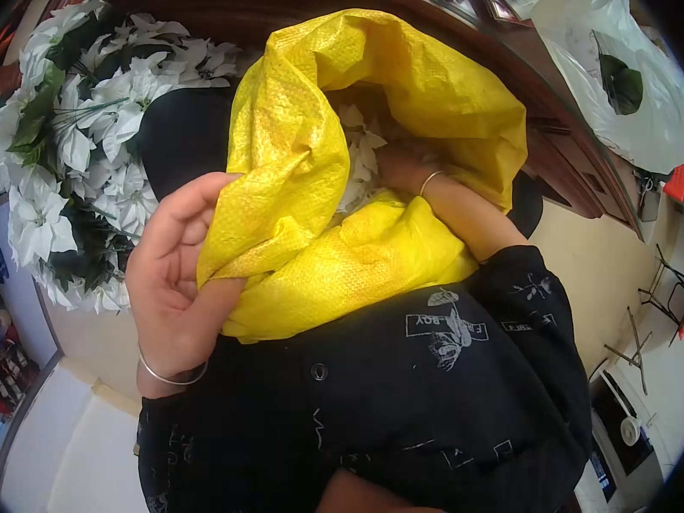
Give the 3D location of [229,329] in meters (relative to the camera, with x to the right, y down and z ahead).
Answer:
(-0.071, 0.046, 0.152)

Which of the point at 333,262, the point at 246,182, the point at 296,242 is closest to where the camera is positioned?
the point at 246,182

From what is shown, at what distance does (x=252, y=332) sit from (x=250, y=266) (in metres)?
0.046

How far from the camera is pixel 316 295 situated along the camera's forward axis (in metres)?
0.178

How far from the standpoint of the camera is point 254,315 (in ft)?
0.510

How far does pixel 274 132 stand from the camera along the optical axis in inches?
4.96

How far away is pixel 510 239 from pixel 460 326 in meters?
0.176

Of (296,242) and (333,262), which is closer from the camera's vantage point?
(296,242)

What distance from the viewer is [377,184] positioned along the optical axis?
522 mm

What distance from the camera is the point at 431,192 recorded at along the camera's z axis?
382 mm

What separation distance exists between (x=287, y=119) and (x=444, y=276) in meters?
0.268

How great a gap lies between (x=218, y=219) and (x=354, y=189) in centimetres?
44.6

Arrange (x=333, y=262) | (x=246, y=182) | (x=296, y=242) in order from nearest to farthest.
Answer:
(x=246, y=182)
(x=296, y=242)
(x=333, y=262)

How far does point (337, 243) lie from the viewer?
0.197 m

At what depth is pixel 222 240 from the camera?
0.124m

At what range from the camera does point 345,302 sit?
0.193 metres

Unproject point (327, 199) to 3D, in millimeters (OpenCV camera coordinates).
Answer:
(-8, -35, 159)

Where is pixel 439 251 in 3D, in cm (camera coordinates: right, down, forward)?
(10.8, -0.6, 27.7)

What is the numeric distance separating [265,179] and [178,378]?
0.178m

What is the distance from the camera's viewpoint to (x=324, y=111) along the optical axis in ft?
0.400

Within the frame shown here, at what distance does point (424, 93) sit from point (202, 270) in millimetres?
225

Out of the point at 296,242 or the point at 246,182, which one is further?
the point at 296,242
